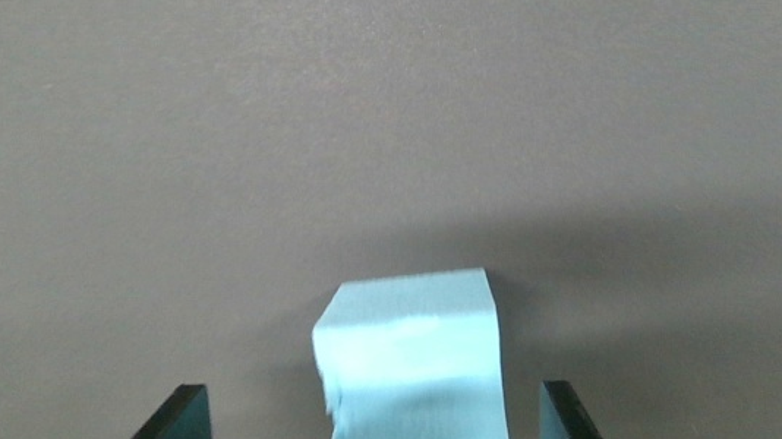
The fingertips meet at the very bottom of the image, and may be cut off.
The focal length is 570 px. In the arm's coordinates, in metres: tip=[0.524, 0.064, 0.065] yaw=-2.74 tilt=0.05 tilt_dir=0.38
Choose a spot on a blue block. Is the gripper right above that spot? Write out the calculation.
Blue block: at (406, 346)
Spot straight below the gripper: (379, 413)
Offset right in the picture ≈ 0.009 m
Offset up in the picture ≈ 0.021 m
Picture right, in the arm's axes = (cos(yaw), sin(yaw)) = (cos(-2.74), sin(-2.74)) = (-0.920, -0.391)
Picture up, in the arm's axes = (-sin(yaw), cos(yaw)) = (0.391, -0.920)
Move = offset right * picture right + offset up * picture up = 0.009 * (-0.920, -0.391) + 0.021 * (0.391, -0.920) = (0.000, -0.023) m
New position = tip + move = (0.524, 0.064) + (0.000, -0.023) = (0.524, 0.041) m
Length of the move = sqrt(0.000^2 + (-0.023)^2) = 0.023 m
Lined up (within 0.02 m)? 0.023 >= 0.02, so no
